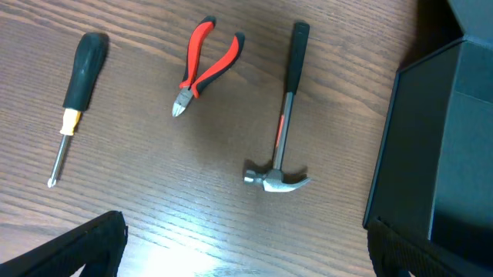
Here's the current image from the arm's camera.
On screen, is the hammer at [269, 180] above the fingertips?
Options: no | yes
yes

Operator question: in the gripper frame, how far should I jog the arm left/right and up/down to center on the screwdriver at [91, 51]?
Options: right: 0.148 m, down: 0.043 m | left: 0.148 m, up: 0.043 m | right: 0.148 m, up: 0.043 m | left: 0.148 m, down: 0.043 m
left: 0.148 m, up: 0.043 m

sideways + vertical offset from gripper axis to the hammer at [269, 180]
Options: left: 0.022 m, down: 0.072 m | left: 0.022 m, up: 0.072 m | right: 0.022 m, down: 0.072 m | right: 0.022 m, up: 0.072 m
right: 0.022 m, down: 0.072 m

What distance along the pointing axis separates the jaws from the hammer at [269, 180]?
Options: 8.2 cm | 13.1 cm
13.1 cm

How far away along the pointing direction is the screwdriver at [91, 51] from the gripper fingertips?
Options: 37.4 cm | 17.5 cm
17.5 cm

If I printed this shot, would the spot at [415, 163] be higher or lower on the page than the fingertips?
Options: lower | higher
higher

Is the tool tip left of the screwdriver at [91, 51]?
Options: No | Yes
No

